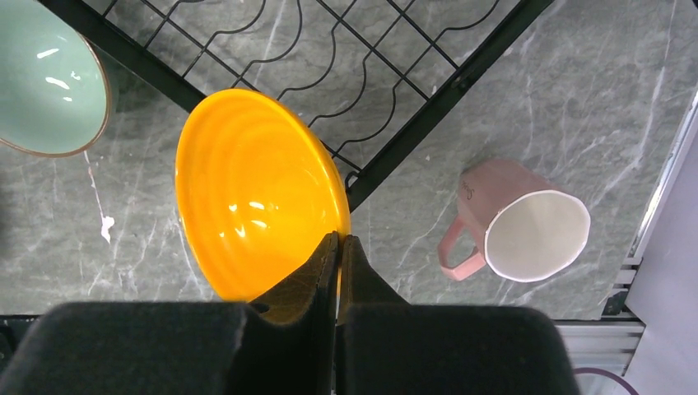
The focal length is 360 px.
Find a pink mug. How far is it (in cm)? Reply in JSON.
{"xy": [527, 221], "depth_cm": 33.3}
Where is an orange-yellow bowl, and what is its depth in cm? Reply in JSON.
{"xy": [262, 203], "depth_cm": 19.7}
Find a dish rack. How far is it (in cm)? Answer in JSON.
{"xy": [360, 28], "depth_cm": 31.5}
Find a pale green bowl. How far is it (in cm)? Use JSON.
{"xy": [54, 81], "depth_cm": 29.9}
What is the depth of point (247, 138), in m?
0.181
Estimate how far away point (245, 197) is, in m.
0.200
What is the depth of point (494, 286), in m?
0.435
